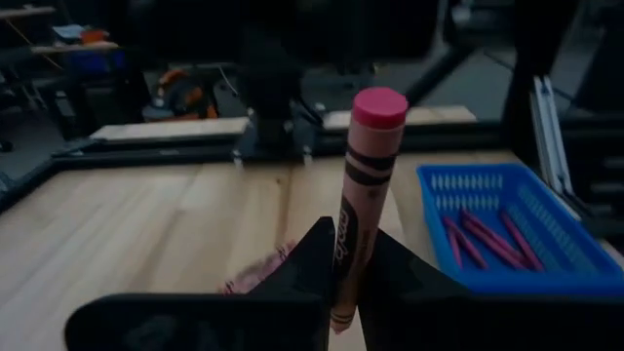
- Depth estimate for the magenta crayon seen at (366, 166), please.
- The magenta crayon seen at (366, 166) lies at roughly 0.06 m from the camera.
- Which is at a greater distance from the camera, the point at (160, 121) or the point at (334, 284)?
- Comparing the point at (334, 284) and the point at (160, 121), the more distant object is the point at (160, 121).
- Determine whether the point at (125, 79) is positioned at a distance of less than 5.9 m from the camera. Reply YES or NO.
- YES.
